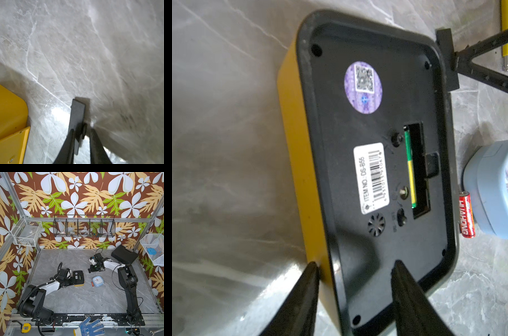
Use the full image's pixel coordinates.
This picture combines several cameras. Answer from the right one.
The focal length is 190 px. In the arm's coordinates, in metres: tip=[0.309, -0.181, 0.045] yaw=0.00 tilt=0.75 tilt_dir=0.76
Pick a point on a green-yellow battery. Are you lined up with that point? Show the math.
Green-yellow battery: at (410, 166)
Where the gripper would land, going straight down: (355, 272)
Error right in the picture ≈ 0.038 m
Error up in the picture ≈ 0.051 m
Picture right, in the arm's axes = (cos(yaw), sin(yaw)) = (cos(0.00), sin(0.00)) = (1.000, 0.000)
Picture up, in the arm's axes = (-sin(yaw), cos(yaw)) = (0.000, 1.000)
Move = error right × picture right + error up × picture up = 0.038 × (1.000, 0.000) + 0.051 × (0.000, 1.000) = (0.038, 0.051) m
Target = tip + move = (0.309, -0.181) + (0.038, 0.051) = (0.347, -0.130) m
Distance to move = √(0.038² + 0.051²) = 0.064 m
Lined up (within 0.02 m)? 0.064 ≥ 0.02, so no
